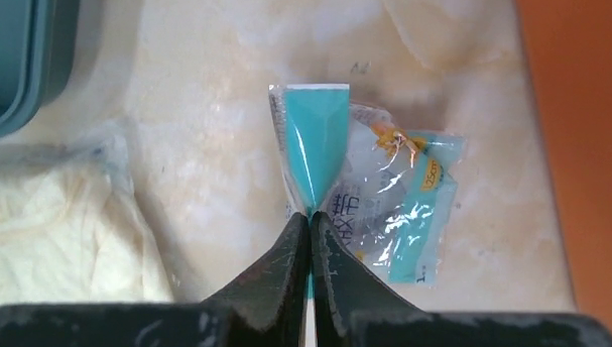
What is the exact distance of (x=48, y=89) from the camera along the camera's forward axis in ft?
0.45

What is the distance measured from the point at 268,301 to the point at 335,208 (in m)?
0.07

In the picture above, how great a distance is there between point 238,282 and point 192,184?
0.272 ft

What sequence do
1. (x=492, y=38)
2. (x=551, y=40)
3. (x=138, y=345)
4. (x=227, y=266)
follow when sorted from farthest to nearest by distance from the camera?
1. (x=227, y=266)
2. (x=492, y=38)
3. (x=551, y=40)
4. (x=138, y=345)

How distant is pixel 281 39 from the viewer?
148 mm

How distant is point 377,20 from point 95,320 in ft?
0.44

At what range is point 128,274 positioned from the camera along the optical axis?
16.1 cm

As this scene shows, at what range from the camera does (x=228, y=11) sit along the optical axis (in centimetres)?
14.5

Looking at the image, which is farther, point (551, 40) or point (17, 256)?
point (17, 256)

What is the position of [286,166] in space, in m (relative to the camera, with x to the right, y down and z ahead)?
(-0.006, -0.002, 0.139)

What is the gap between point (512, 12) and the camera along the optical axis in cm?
14.5

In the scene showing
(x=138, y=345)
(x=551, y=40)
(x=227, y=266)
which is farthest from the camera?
(x=227, y=266)

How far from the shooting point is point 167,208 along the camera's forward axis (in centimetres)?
16.7

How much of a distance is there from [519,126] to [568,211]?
36 mm

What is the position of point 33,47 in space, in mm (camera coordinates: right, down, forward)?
(-75, -35, 122)

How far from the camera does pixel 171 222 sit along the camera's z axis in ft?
0.56

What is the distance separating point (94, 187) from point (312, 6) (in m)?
0.10

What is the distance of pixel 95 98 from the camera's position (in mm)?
153

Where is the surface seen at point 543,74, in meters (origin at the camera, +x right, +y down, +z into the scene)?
(0.078, -0.033, 0.139)

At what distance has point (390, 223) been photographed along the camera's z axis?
14.9 centimetres

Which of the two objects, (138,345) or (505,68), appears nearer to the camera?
(138,345)

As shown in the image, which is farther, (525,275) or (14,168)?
(525,275)
